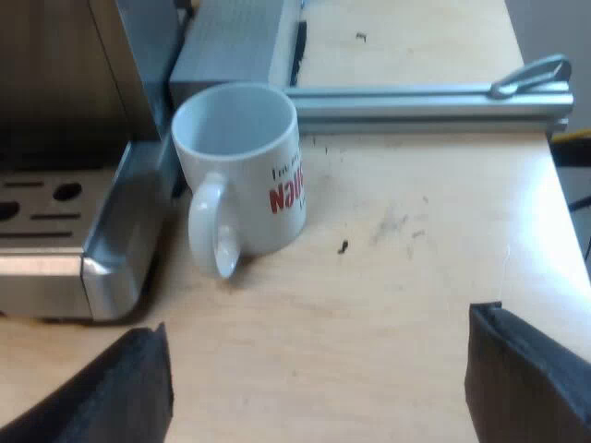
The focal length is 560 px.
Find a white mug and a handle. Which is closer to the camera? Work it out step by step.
White mug: pixel (235, 129), depth ≈ 41.1 cm
Handle: pixel (214, 244), depth ≈ 34.4 cm
Comparison: 34.4 < 41.1
Closer to the camera: handle
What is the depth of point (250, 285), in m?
0.393
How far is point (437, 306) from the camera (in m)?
0.370
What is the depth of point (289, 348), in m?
0.357
